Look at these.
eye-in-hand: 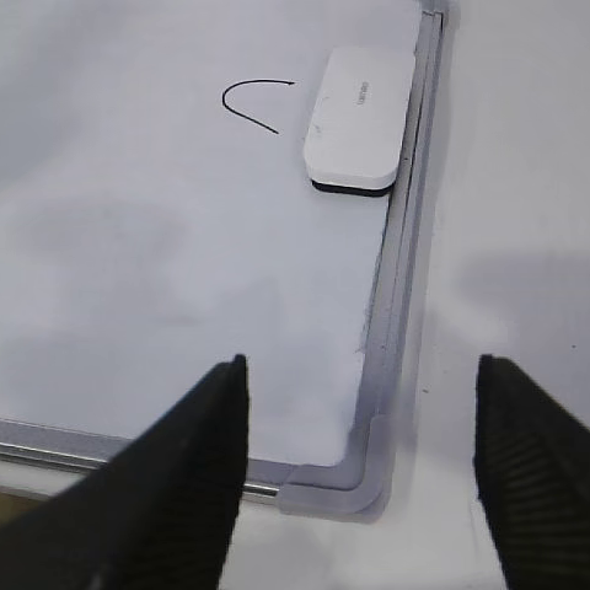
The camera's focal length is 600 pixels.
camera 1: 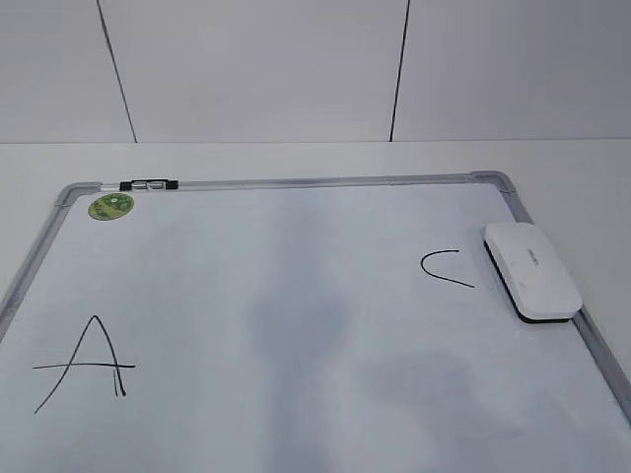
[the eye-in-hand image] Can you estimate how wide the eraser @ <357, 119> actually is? Best guess: 0.061 meters.
